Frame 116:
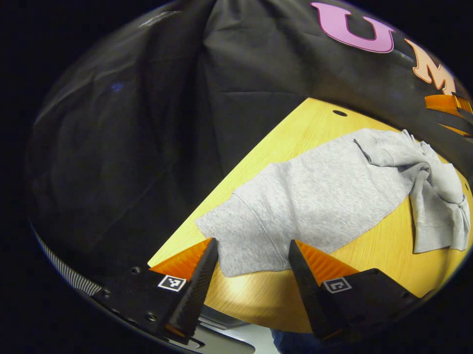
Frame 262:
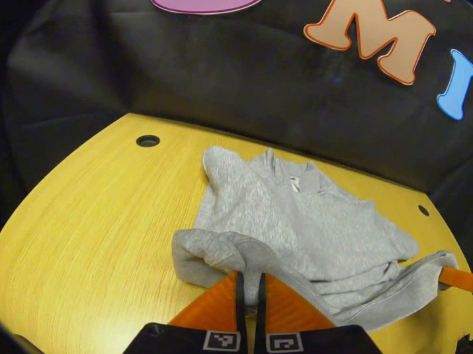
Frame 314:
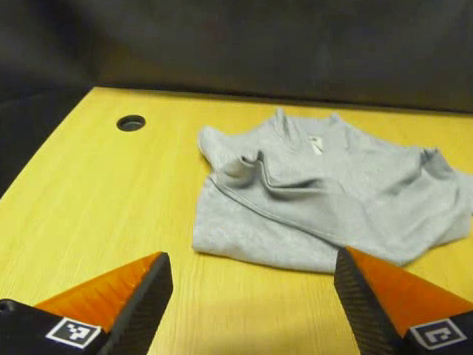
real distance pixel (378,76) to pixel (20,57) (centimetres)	73.3
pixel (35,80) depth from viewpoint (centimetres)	55.0
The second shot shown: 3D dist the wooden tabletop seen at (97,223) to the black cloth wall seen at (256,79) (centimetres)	42.2
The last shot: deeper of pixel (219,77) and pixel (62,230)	pixel (219,77)
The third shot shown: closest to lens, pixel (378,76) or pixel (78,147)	pixel (78,147)
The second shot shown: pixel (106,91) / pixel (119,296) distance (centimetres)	53.6
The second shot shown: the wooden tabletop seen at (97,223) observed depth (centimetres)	23.8
